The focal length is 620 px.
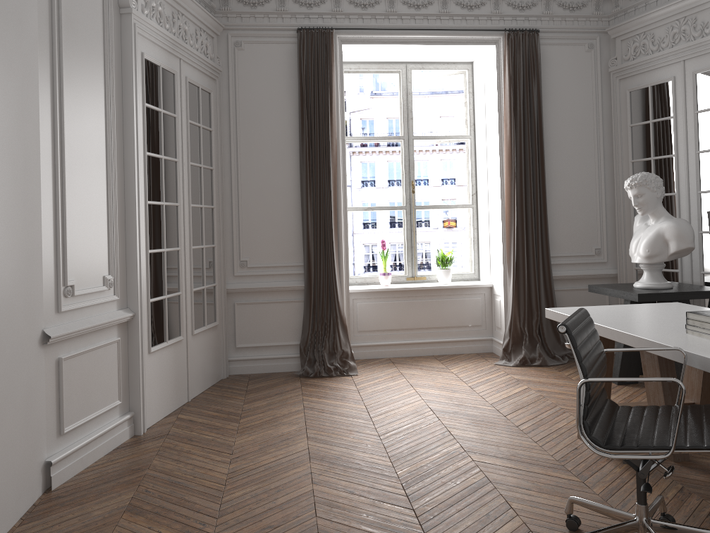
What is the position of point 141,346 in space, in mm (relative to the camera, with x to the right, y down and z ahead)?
(-1389, 517, 4108)

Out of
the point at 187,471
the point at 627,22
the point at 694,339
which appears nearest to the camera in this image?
the point at 694,339

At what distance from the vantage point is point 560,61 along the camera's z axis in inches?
233

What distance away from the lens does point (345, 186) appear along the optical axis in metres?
5.74

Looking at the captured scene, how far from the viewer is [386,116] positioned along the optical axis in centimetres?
930

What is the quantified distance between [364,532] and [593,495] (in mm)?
1117

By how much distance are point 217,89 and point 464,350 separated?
3.45 metres

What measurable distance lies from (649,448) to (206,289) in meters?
3.80

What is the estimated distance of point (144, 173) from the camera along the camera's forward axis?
416cm

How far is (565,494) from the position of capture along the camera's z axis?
305 centimetres

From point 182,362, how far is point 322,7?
3.38 meters

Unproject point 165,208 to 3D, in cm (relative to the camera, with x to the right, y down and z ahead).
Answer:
(-137, -42, 447)

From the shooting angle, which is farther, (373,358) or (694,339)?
(373,358)

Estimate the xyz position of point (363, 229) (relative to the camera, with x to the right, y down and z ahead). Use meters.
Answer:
(0.13, -0.56, 9.37)

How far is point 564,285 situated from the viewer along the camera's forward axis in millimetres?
6048

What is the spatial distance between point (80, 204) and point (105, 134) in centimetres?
52

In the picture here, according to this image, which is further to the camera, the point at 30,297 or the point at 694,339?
the point at 30,297

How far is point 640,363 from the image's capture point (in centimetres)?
498

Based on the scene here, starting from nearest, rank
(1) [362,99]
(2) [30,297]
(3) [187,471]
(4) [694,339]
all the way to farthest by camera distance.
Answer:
1. (4) [694,339]
2. (2) [30,297]
3. (3) [187,471]
4. (1) [362,99]

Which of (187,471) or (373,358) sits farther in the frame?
(373,358)

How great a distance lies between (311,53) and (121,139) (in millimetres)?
2218

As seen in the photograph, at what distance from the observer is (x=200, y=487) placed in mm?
3256

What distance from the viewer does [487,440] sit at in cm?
382
